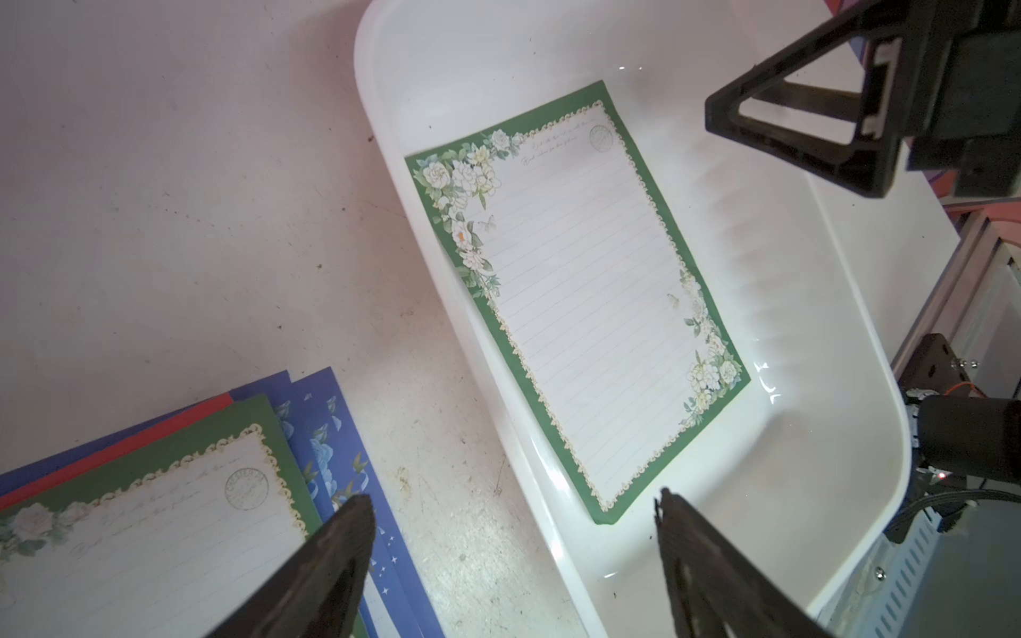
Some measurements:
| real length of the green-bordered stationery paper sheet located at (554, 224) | 248 mm |
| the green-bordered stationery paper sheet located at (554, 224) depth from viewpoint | 246 mm |
